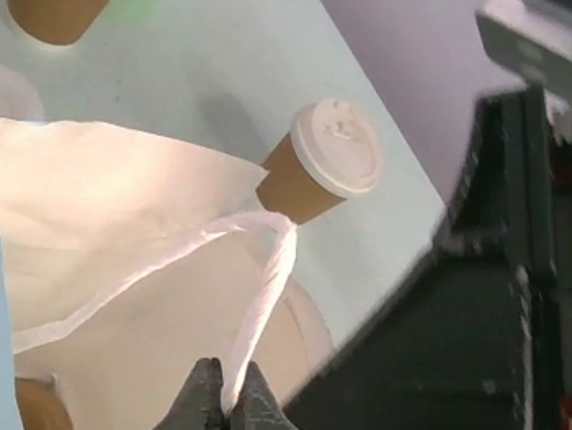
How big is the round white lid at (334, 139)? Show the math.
Real span ≈ 8.4 cm
Edge pixels: (316, 103), (361, 193)
Span in the image = sqrt((361 - 316)^2 + (193 - 103)^2) = 101 px
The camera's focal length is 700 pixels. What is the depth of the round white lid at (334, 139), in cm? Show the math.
Depth = focal length * real span / span in the image = 700 * 8.4 / 101 = 58.2 cm
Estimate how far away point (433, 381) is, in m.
0.18
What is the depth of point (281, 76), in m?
0.75
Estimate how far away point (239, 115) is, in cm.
68.3
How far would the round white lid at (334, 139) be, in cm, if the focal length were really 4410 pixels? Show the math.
Depth = focal length * real span / span in the image = 4410 * 8.4 / 101 = 366.8 cm
